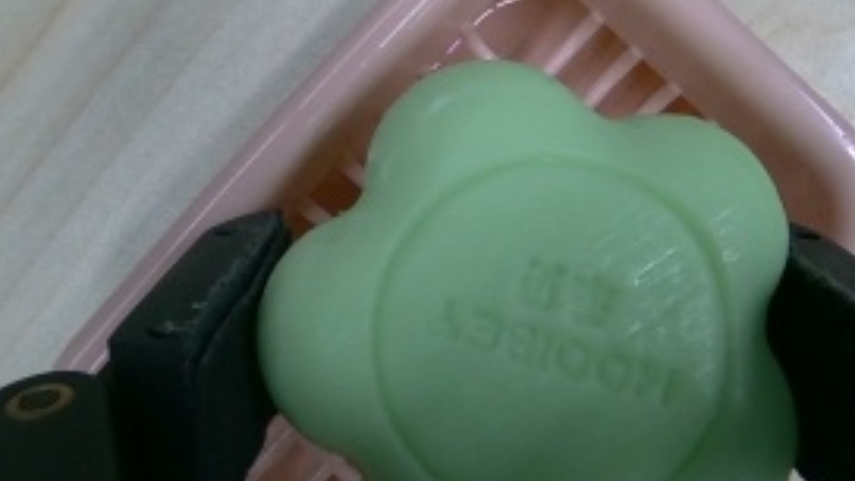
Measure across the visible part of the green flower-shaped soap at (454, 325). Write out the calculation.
Physical span ≈ 5.6 cm
Opposite edges: (262, 325), (762, 325)
Apparent span = 762 − 262 = 500 px
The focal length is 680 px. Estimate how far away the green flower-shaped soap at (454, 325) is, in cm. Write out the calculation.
Distance from the camera = focal length × physical span ÷ apparent span = 680 × 5.6 ÷ 500 = 7.6 cm
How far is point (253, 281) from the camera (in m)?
0.08
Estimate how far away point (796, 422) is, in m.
0.08
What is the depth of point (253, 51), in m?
0.13
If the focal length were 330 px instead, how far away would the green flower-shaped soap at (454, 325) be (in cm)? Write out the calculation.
Distance from the camera = focal length × physical span ÷ apparent span = 330 × 5.6 ÷ 500 = 3.7 cm
